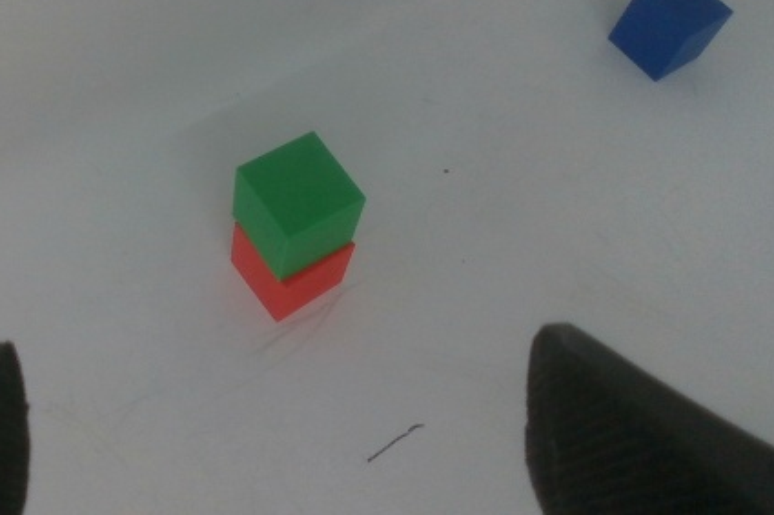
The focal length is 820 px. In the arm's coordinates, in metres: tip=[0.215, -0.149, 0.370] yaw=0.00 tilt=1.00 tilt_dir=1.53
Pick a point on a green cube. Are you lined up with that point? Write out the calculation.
Green cube: pixel (299, 199)
Going straight down, the gripper lands: below the image
Offset right in the image ~ 0.031 m
Offset up in the image ~ 0.191 m
Image right, in the arm's axes = (cos(yaw), sin(yaw)) = (cos(0.00), sin(0.00)) = (1.000, 0.000)
Image up, in the arm's axes = (-sin(yaw), cos(yaw)) = (0.000, 1.000)
Move = offset right * image right + offset up * image up = 0.031 * (1.000, 0.000) + 0.191 * (0.000, 1.000) = (0.031, 0.191) m
Target = tip + move = (0.215, -0.149) + (0.031, 0.191) = (0.246, 0.042) m
Length of the move = sqrt(0.031**2 + 0.191**2) = 0.193 m
Lined up (within 0.02 m)? 0.193 >= 0.02, so no
